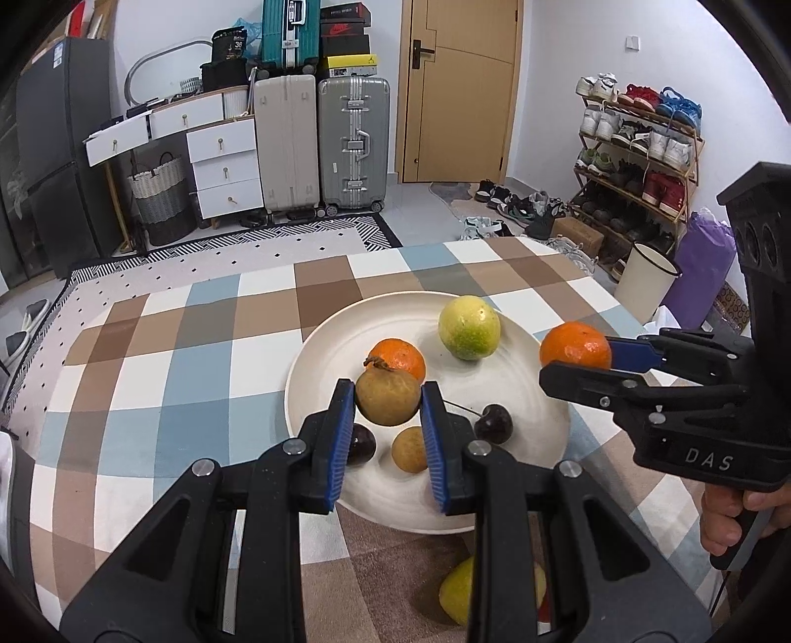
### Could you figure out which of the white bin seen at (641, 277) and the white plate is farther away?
white bin

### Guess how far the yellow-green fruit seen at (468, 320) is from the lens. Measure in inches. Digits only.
10.4

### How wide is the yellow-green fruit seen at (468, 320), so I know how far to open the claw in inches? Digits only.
2.3

